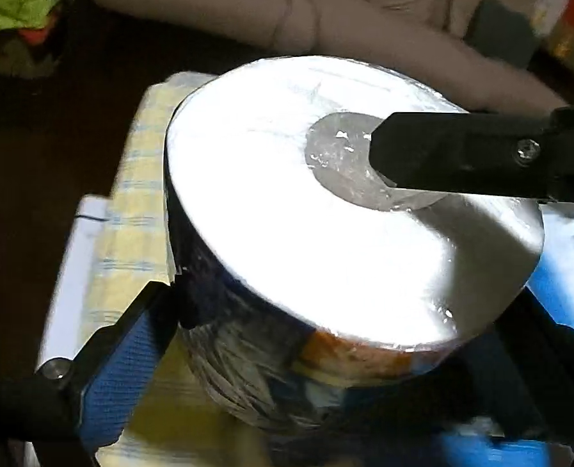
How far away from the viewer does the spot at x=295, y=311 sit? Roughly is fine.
7 centimeters
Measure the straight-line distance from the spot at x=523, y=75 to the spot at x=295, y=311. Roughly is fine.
182 centimeters
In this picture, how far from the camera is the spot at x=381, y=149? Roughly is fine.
9 centimeters
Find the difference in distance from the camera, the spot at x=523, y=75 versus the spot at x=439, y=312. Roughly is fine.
133 centimeters
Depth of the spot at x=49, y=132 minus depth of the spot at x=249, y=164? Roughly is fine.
81 centimeters
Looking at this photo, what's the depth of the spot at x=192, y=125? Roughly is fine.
9 centimeters
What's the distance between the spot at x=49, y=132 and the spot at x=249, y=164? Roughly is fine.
105 centimeters
